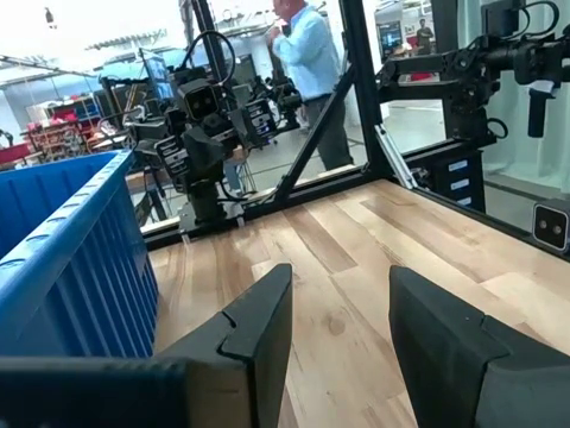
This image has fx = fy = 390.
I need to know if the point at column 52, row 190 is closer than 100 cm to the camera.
Yep
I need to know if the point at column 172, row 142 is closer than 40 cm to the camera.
Nope
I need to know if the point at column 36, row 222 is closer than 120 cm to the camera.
Yep
